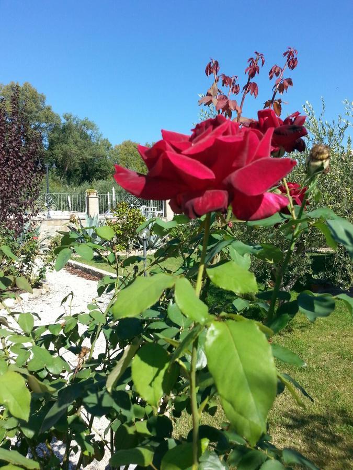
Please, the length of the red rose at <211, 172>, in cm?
Approximately 11.2 centimeters.
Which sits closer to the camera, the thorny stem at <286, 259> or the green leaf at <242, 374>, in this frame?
The green leaf.
